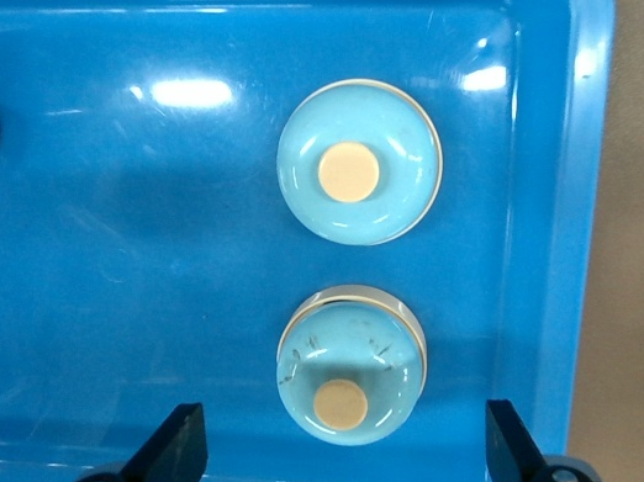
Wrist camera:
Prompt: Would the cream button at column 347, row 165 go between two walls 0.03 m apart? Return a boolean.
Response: true

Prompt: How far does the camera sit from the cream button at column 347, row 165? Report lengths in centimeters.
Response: 15.5 cm

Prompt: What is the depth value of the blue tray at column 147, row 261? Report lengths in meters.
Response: 0.213 m

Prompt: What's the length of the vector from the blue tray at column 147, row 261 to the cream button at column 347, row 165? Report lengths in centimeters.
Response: 11.5 cm

